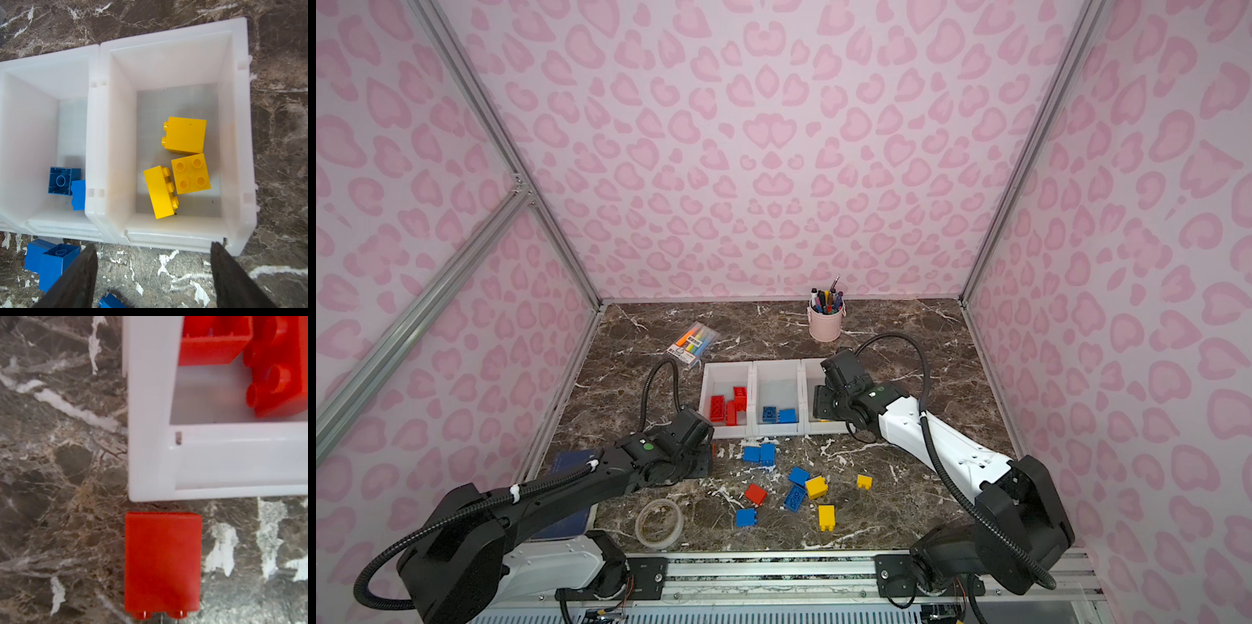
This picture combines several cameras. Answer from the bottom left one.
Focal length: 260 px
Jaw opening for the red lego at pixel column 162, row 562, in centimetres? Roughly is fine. 3 centimetres
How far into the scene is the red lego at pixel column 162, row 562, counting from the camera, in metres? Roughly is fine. 0.11 metres
